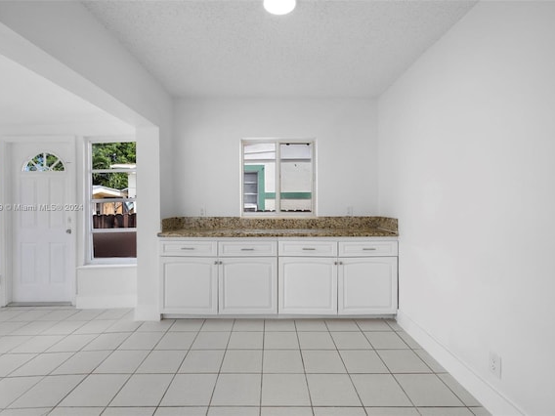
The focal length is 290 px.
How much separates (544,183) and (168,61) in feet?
8.90

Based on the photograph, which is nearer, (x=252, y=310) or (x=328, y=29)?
(x=328, y=29)

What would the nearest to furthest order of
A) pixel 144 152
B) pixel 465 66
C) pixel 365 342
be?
pixel 465 66 < pixel 365 342 < pixel 144 152

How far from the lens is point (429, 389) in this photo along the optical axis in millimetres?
1861

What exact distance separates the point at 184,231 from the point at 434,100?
8.38ft

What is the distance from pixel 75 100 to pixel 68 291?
2220mm

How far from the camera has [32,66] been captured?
157cm

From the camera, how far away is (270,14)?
1.88m

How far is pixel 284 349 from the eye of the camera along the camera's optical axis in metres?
2.34

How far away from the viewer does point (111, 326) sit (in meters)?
2.79

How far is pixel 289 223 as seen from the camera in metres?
3.35

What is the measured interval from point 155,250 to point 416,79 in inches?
116

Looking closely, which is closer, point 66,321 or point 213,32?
point 213,32

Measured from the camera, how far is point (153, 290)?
2942 millimetres

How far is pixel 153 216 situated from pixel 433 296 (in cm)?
264

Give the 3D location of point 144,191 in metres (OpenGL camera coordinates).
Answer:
(-1.37, 0.17, -2.92)

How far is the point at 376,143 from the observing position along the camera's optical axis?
3436 millimetres

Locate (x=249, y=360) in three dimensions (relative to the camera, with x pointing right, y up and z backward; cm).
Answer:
(-21, -115, -216)

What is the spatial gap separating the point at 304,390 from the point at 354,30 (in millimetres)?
2465

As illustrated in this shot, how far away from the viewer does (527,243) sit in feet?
4.78

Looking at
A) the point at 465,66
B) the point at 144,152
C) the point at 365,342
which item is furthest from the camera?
the point at 144,152

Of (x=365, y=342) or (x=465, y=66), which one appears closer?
(x=465, y=66)

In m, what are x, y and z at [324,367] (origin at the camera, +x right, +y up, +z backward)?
(0.34, -1.15, -2.08)
